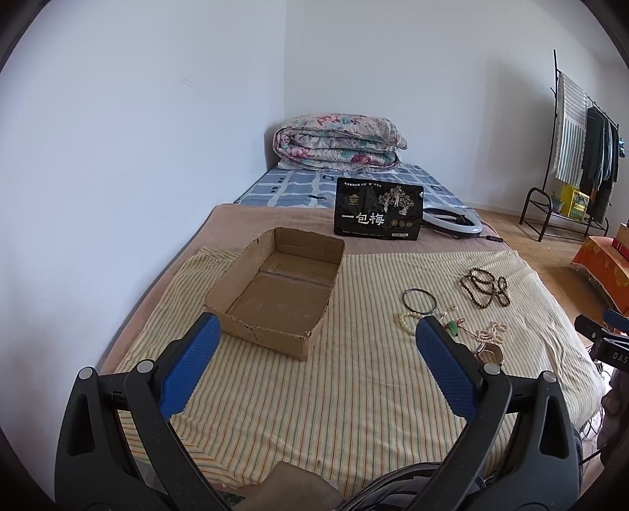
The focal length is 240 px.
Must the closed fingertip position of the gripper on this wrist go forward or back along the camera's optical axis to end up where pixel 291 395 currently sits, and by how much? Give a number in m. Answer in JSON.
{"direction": "forward", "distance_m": 0.142}

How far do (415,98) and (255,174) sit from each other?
129.7cm

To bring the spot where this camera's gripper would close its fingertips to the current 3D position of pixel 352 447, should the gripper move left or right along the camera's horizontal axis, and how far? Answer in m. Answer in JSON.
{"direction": "right", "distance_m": 0.042}

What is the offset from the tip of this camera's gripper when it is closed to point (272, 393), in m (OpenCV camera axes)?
(-0.056, 0.154, 0.142)

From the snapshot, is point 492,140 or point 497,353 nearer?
point 497,353

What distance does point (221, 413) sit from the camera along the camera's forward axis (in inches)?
9.30

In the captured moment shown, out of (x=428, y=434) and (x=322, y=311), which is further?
(x=322, y=311)

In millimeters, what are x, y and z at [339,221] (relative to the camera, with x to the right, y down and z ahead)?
(60, -69, 618)

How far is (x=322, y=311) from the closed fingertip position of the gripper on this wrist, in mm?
274

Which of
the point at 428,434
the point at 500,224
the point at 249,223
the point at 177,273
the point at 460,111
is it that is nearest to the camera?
the point at 428,434

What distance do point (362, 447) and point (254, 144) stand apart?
1.178 meters

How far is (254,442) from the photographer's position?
8.21 inches

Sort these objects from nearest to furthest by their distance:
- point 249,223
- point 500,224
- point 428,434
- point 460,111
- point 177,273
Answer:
point 428,434
point 177,273
point 249,223
point 460,111
point 500,224

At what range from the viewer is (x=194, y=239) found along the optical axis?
587 mm

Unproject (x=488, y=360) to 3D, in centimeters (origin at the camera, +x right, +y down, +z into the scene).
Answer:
(28.2, 18.3, 28.9)

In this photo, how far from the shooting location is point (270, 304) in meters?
0.405

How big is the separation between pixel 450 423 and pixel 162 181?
2.265 feet

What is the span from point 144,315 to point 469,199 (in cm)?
226.9

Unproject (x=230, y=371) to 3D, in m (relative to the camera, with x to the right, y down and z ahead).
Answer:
(-0.120, 0.173, 0.295)

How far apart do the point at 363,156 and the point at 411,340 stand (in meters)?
1.135

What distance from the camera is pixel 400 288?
45.4 centimetres

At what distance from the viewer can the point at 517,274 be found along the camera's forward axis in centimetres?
46.9

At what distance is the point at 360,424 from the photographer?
0.235 m

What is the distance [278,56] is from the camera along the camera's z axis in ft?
3.940

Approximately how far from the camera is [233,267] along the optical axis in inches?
15.78

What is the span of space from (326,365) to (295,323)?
0.088 metres

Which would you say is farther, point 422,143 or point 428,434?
point 422,143
